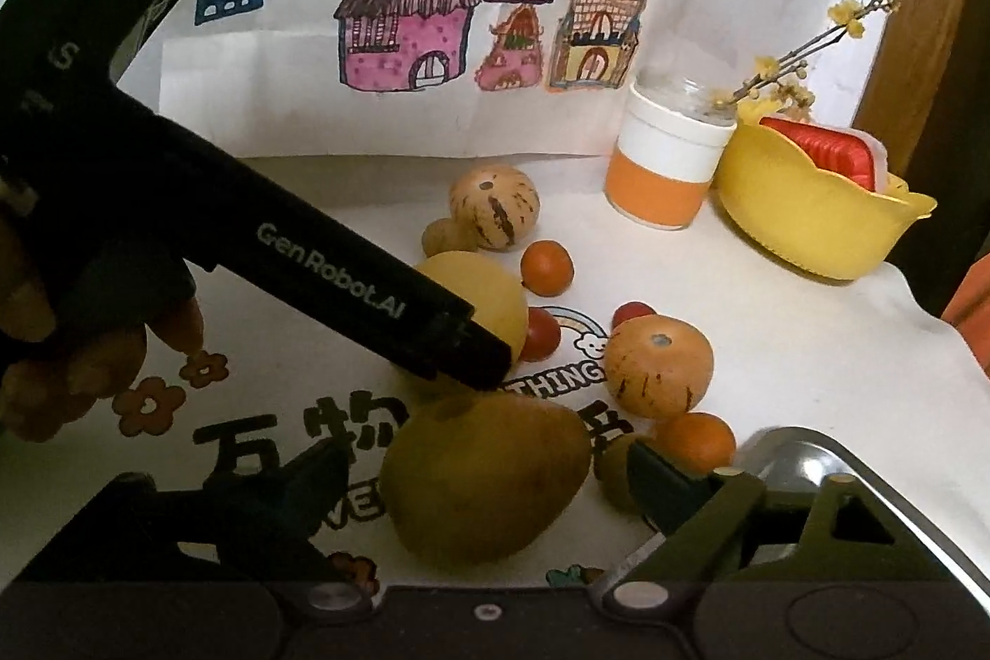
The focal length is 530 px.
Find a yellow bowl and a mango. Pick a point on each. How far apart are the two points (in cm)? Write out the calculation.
Yellow bowl: at (806, 214), depth ≈ 32.0 cm
Mango: at (480, 473), depth ≈ 13.3 cm
Gap in the image plane ≈ 25.7 cm
Depth gap = 32.0 - 13.3 = 18.7 cm
Distance = √(gap in the image plane² + depth gap²) = √(25.7² + 18.7²) = 31.8 cm
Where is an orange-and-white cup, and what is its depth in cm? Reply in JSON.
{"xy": [670, 145], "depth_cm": 32.7}
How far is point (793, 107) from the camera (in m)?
0.324
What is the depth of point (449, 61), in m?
0.272
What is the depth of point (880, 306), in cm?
36.1
